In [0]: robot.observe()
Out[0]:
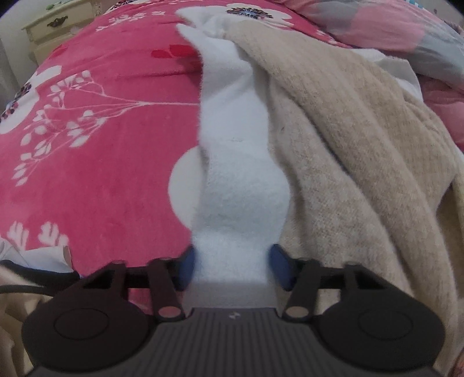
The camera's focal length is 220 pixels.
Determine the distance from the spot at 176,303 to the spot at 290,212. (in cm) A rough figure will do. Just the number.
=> 10
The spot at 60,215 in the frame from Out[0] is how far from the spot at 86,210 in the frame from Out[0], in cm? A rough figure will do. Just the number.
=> 3
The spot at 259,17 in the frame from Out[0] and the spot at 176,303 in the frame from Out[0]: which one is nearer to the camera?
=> spot at 176,303 in the frame from Out[0]
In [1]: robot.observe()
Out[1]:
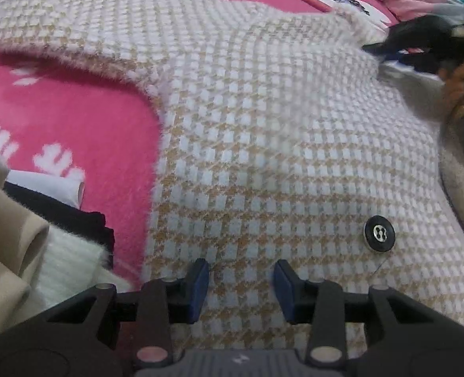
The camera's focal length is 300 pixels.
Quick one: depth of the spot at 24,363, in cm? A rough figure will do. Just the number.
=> 5
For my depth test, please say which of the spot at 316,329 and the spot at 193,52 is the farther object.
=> spot at 193,52
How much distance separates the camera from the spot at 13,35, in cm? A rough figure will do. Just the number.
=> 17
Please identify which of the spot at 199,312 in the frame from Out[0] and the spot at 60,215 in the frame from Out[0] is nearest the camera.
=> spot at 199,312 in the frame from Out[0]
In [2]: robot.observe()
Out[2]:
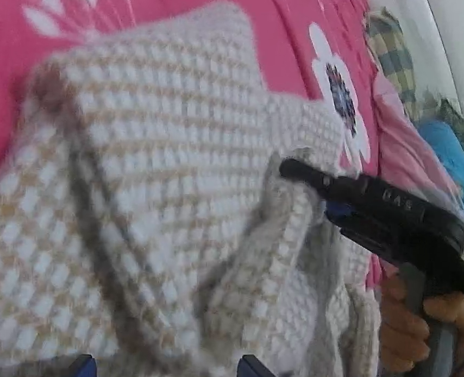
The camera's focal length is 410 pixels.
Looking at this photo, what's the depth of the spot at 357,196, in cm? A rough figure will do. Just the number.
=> 26
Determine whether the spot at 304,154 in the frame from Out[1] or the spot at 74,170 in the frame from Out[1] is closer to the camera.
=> spot at 74,170 in the frame from Out[1]
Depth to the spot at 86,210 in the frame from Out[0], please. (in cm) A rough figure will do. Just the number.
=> 16
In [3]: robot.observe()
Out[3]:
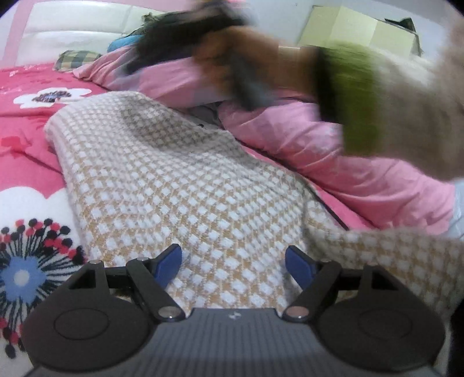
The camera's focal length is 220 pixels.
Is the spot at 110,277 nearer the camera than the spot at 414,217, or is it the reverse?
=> spot at 110,277
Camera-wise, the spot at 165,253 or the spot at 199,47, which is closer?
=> spot at 165,253
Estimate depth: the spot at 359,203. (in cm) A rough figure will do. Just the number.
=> 36
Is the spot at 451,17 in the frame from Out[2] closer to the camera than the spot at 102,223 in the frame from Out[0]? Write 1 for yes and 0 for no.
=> 0
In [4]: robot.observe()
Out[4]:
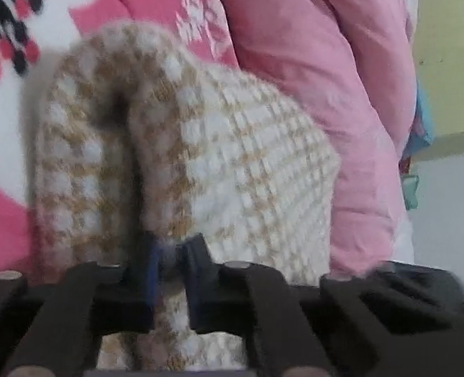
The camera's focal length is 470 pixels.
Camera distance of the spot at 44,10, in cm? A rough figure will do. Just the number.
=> 18
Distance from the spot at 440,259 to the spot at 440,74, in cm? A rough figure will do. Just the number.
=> 83
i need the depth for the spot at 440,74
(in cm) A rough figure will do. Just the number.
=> 169
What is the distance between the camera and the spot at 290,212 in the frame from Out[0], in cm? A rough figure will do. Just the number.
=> 14
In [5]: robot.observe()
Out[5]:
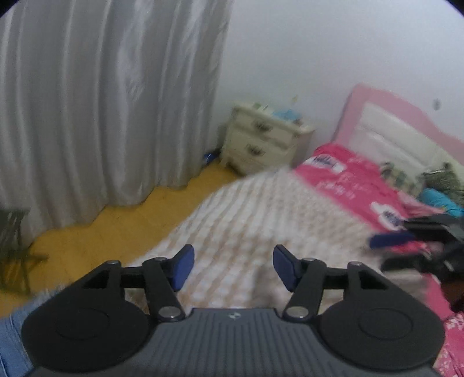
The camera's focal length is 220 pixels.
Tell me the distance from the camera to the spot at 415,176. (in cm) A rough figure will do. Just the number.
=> 109
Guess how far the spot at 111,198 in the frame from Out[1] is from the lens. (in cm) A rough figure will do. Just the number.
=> 16
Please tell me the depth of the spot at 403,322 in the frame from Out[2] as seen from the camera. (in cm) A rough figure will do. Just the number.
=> 26
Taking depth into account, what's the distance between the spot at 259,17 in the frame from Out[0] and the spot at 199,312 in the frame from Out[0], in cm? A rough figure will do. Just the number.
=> 62
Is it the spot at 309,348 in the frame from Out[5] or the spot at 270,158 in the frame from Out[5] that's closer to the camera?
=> spot at 309,348 in the frame from Out[5]
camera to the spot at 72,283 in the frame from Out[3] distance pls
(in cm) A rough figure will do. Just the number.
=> 7
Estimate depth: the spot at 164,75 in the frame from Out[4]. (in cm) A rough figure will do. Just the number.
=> 16
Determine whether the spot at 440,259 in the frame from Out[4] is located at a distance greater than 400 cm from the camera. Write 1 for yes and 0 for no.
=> 0
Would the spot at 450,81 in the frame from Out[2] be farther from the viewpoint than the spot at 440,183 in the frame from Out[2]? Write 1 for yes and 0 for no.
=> 1
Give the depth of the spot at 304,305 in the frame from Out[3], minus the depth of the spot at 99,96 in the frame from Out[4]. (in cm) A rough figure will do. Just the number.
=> -10
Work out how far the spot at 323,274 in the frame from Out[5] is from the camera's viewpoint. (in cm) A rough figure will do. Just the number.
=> 8
